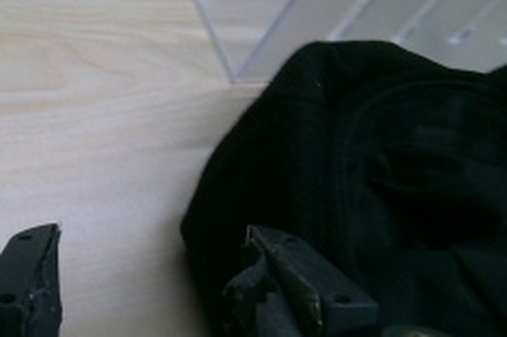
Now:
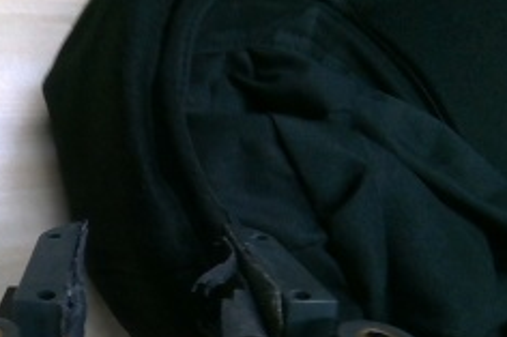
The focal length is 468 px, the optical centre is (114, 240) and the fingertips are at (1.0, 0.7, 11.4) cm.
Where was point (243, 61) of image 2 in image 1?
[383, 164]
